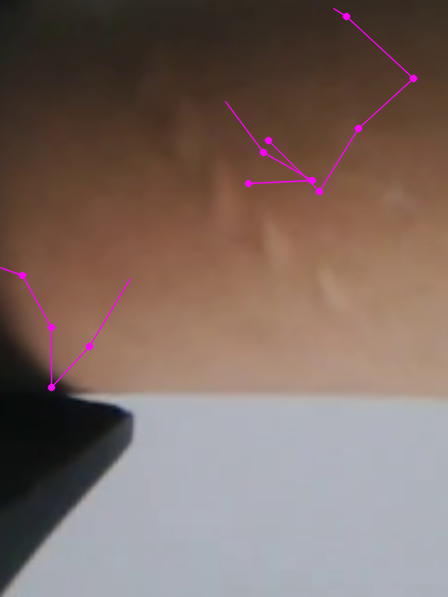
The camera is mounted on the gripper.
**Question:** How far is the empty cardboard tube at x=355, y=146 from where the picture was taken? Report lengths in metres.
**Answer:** 0.073 m

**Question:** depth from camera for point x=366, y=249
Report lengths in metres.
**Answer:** 0.077 m

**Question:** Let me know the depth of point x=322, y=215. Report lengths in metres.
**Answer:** 0.077 m

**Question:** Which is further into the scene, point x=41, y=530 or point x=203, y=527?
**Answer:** point x=203, y=527

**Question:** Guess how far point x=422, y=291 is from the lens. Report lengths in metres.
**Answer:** 0.077 m

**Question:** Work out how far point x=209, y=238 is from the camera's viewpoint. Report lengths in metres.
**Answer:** 0.084 m

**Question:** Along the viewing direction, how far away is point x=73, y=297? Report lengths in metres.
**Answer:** 0.096 m

